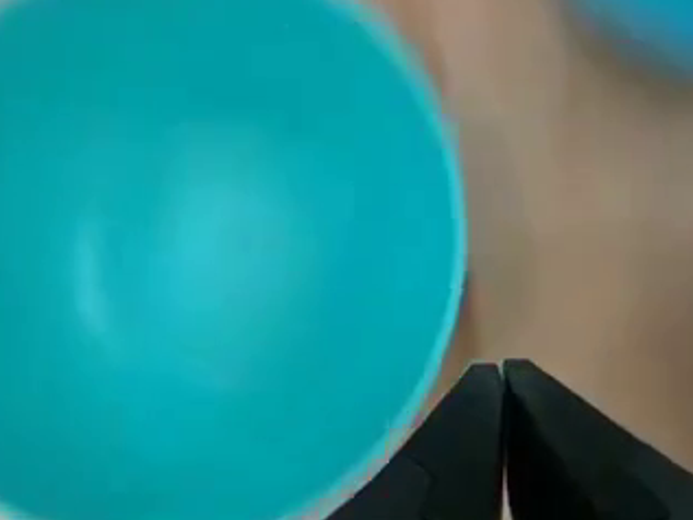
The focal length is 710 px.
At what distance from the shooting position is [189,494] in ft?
0.600

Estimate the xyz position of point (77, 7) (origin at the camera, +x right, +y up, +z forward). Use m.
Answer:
(-0.070, 0.066, 0.195)

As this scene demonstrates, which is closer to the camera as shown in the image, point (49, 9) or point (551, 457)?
point (551, 457)

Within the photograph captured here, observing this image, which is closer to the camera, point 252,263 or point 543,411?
point 543,411

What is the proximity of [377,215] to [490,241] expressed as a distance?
0.147 ft

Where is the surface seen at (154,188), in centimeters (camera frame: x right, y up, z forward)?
(-6.1, 2.3, 23.8)

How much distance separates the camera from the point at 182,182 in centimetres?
23.9

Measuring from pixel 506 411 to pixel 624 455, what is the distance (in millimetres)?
19

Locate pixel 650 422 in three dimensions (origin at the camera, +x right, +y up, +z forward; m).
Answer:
(0.099, -0.053, 0.220)

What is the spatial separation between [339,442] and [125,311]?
92 millimetres

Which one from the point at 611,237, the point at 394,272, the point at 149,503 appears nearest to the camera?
the point at 149,503

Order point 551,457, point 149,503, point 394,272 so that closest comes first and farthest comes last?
point 551,457 → point 149,503 → point 394,272

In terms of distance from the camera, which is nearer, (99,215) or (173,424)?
(173,424)

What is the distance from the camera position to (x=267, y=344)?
230mm

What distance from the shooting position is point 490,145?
0.773ft

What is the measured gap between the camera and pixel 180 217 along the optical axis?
0.239m

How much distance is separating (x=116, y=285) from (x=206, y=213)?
1.42 inches

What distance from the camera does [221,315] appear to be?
0.771ft

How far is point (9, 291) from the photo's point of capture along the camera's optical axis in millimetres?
212

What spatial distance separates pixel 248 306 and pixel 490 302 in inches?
3.13

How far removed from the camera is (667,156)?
0.739ft

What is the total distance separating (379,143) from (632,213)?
0.299 feet

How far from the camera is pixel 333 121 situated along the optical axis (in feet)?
0.702
